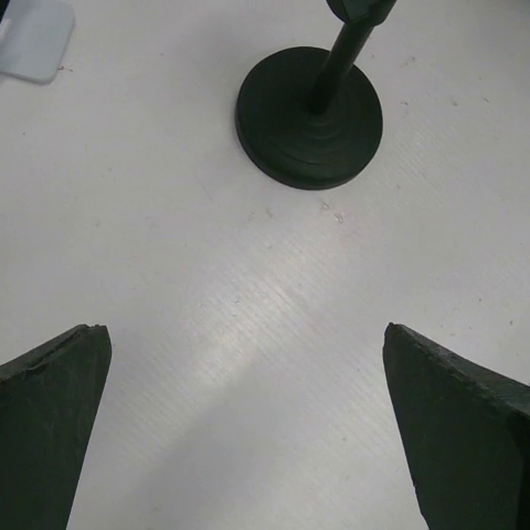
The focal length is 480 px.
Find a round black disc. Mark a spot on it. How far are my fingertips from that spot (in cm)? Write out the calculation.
Where the fingertips would meet: pixel (242, 329), depth ≈ 14.9 cm
Round black disc: pixel (311, 149), depth ≈ 34.2 cm
Ahead = object depth − fingertip depth = 34.2 − 14.9 = 19.3 cm
Right of the fingertips ≈ 4.7 cm
Down from the fingertips ≈ -10.4 cm
Distance = √(ahead² + right² + down²) = √(19.3² + 4.7² + (-10.4)²) = 22.4 cm
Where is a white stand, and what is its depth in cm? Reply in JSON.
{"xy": [25, 50], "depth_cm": 33.7}
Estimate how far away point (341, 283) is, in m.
0.342
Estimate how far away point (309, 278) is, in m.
0.340
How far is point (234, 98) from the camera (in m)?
0.359
